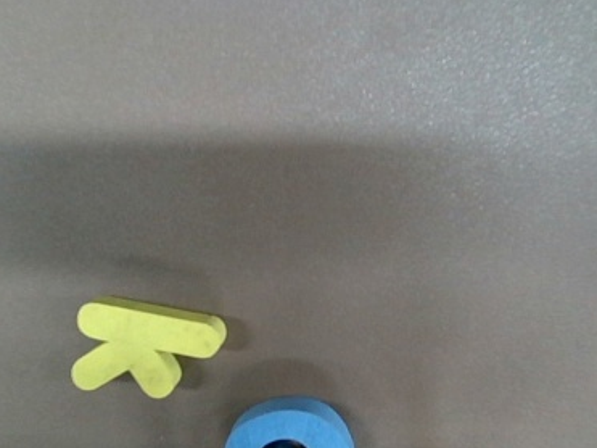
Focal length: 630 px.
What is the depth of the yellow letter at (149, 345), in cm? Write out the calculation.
Real size ≈ 2.1 cm
Opposite edges: (144, 392), (155, 304)
Apparent size = sqrt((155 - 144)^2 + (392 - 304)^2) = 89 px
Distance = focal length * real size / apparent size = 630 * 2.1 / 89 = 14.9 cm
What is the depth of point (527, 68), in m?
0.14
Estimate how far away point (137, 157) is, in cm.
14.2
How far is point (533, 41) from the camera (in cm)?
13.5
